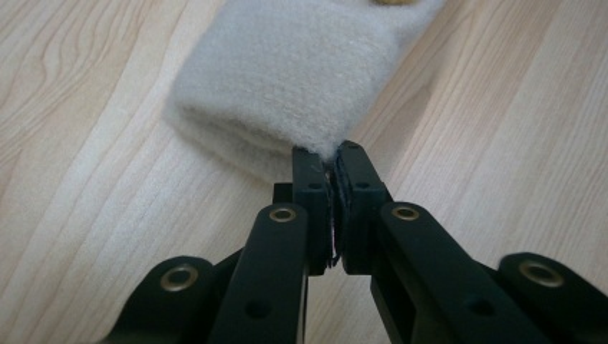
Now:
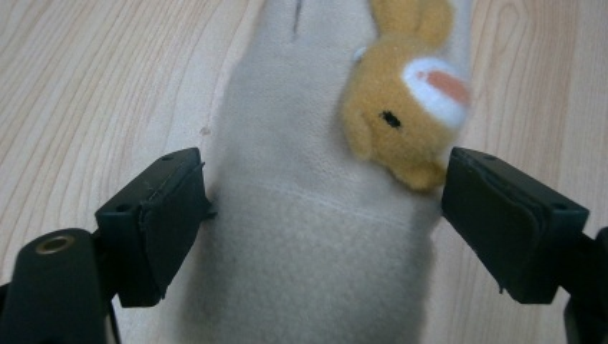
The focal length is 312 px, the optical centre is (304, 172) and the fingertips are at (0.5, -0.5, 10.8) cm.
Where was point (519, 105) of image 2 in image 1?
[492, 43]
